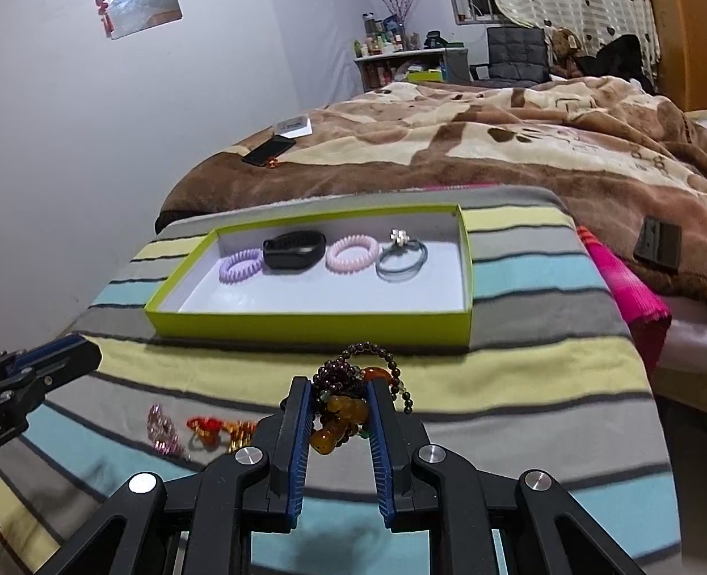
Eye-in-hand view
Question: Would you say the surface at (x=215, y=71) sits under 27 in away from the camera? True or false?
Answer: false

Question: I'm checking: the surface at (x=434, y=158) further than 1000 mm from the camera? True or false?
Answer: false

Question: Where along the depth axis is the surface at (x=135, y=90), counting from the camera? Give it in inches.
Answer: 46.0 in

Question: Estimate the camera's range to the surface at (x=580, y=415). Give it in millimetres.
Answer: 162 mm

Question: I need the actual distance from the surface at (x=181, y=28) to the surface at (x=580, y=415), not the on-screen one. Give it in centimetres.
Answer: 197.2 cm

